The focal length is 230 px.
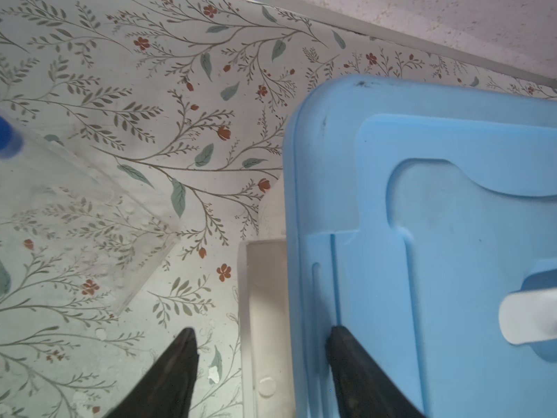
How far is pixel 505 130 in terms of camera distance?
0.465 feet

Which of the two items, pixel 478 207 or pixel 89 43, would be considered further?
pixel 89 43

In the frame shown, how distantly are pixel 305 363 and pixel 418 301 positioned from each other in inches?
2.55

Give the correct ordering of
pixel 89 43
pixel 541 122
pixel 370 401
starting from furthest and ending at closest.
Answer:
1. pixel 89 43
2. pixel 541 122
3. pixel 370 401

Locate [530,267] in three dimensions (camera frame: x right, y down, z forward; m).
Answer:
(0.144, 0.031, 0.142)

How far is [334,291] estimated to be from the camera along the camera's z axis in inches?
3.79

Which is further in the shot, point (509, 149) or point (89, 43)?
point (89, 43)

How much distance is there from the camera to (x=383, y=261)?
0.115m

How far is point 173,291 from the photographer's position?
23.9cm

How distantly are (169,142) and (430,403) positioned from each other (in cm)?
28.3

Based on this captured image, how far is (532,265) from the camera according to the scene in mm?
143

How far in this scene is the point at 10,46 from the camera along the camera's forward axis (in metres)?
0.213

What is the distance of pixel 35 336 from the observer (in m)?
0.199

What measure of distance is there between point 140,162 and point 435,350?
27.8 cm

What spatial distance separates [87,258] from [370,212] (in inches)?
10.00

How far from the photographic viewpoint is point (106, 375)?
21.3cm

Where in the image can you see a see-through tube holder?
(78, 224)

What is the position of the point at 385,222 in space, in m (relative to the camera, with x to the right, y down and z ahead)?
(0.052, 0.006, 0.118)
